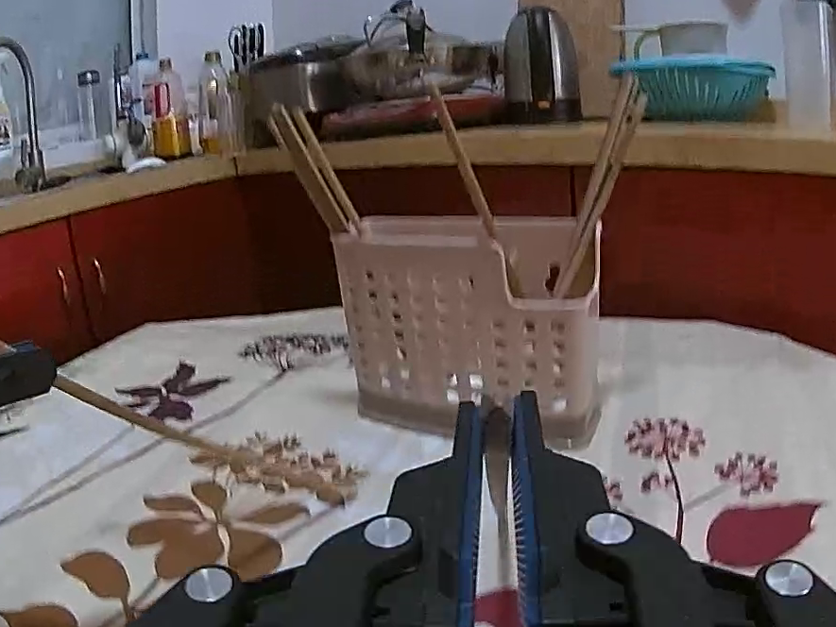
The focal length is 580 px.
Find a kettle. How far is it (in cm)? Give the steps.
Pixel: (537, 40)
Opposite edges: (505, 65), (578, 62)
Apparent span = sqrt((578 - 505)**2 + (65 - 62)**2) = 73 px
Actual span ~ 13.5 cm
Depth = focal length * actual span / apparent span = 580 * 13.5 / 73 = 107.3 cm
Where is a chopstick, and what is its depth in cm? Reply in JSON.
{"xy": [632, 116], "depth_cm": 36.7}
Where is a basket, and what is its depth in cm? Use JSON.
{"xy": [438, 330], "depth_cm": 38.1}
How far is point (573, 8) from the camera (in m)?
1.16
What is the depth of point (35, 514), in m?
0.29
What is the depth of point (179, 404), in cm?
45.5
